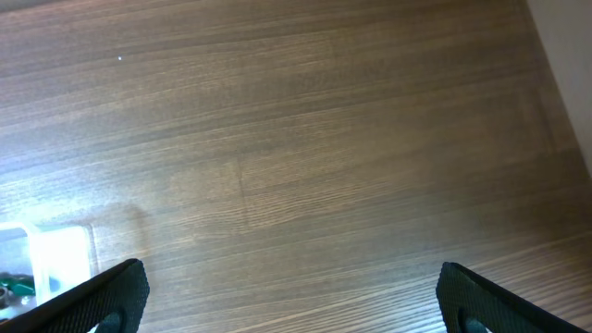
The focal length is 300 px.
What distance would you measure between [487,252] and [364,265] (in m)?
0.174

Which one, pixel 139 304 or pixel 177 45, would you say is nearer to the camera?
pixel 139 304

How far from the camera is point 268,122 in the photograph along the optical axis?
0.424 metres

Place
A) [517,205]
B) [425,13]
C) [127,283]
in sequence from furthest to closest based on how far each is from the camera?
[425,13] > [517,205] > [127,283]

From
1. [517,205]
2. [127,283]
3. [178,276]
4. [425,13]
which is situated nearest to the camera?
[127,283]

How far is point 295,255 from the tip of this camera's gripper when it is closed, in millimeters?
320

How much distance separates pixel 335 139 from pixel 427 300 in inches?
9.93

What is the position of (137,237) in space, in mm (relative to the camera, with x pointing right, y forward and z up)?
(-208, 397, -96)

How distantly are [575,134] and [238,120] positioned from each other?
498mm

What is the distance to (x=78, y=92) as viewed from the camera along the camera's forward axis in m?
0.419

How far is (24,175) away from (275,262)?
0.358m

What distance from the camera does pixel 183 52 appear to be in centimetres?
43.2

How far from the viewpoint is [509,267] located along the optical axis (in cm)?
41.3

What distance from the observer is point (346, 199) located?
0.415 meters

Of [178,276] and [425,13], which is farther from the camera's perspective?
[425,13]

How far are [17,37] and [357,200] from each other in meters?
0.535

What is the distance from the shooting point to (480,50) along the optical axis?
453mm

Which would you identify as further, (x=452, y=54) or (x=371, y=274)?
(x=452, y=54)

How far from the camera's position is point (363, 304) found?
1.308 feet

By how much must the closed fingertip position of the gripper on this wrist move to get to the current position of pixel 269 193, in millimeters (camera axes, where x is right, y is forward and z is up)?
(-32, 317, -4)

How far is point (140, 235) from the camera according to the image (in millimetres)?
398

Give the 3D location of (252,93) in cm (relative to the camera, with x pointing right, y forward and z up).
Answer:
(-5.8, 42.9, 10.2)

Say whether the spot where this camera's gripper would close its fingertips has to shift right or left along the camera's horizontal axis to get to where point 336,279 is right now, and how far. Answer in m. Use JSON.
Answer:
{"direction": "right", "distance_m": 0.058}

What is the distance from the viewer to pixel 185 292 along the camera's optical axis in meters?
0.391

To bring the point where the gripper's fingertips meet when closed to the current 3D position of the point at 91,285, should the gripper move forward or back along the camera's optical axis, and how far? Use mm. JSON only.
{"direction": "back", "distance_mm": 22}

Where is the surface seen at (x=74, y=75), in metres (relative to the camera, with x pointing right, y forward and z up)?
(-0.311, 0.421, 0.128)

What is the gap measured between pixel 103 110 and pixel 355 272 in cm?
41.4
